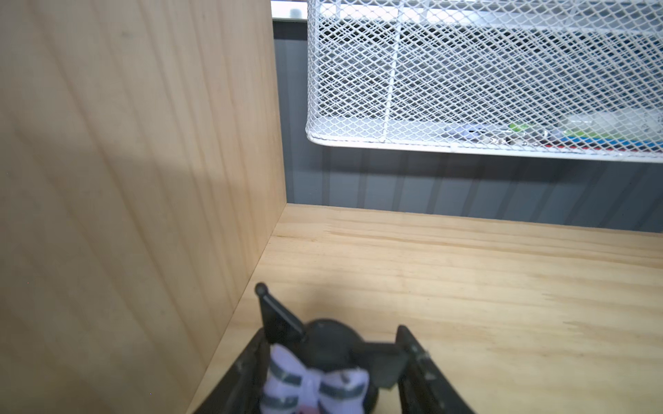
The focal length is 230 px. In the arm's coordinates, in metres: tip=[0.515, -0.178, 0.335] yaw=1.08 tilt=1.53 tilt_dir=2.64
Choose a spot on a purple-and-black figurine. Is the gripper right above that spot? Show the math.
Purple-and-black figurine: at (315, 380)
Spot straight below the gripper: (330, 341)
Offset right in the picture ≈ -0.005 m
Offset up in the picture ≈ -0.022 m
Picture right, in the arm's axes = (cos(yaw), sin(yaw)) = (cos(1.08), sin(1.08)) = (0.471, 0.882)
Picture up, in the arm's axes = (-sin(yaw), cos(yaw)) = (-0.882, 0.471)
Move = offset right * picture right + offset up * picture up = -0.005 * (0.471, 0.882) + (-0.022) * (-0.882, 0.471) = (0.017, -0.015) m
Target = tip + move = (0.515, -0.178) + (0.017, -0.015) = (0.532, -0.193) m
Distance to move = sqrt(0.017^2 + (-0.015)^2) = 0.023 m
Lined up (within 0.02 m)? 0.023 >= 0.02, so no
